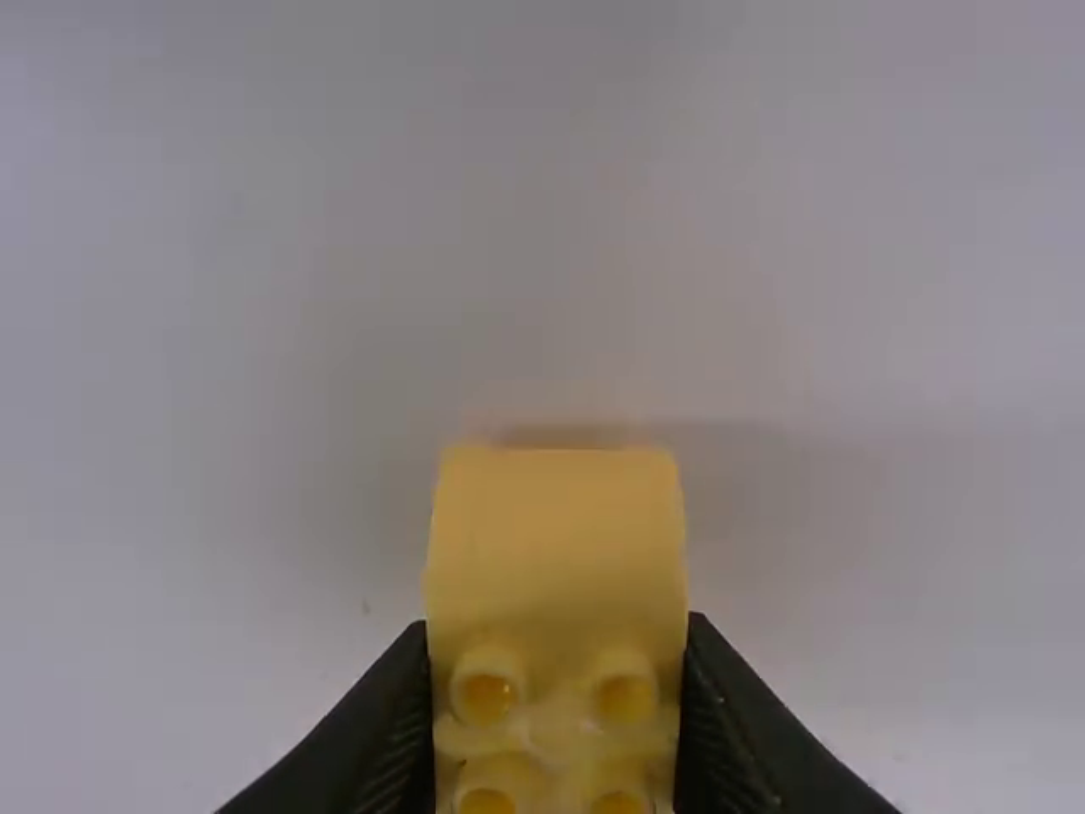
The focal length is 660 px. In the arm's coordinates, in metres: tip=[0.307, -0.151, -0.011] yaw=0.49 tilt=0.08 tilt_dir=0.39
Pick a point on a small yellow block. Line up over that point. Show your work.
Small yellow block: pixel (556, 536)
Where the gripper would land: (560, 653)
Offset right in the image: about 0.000 m
Offset up in the image: about 0.023 m
Image right, in the arm's axes = (cos(yaw), sin(yaw)) = (cos(0.49), sin(0.49)) = (0.882, 0.471)
Image up, in the arm's axes = (-sin(yaw), cos(yaw)) = (-0.471, 0.882)
Move = offset right * image right + offset up * image up = 0.000 * (0.882, 0.471) + 0.023 * (-0.471, 0.882) = (-0.011, 0.020) m
Goal = tip + move = (0.307, -0.151) + (-0.011, 0.020) = (0.296, -0.131) m
Distance to move = sqrt((-0.011)^2 + 0.020^2) = 0.023 m
Lined up before the move (within 0.02 m)? 0.023 >= 0.02, so no
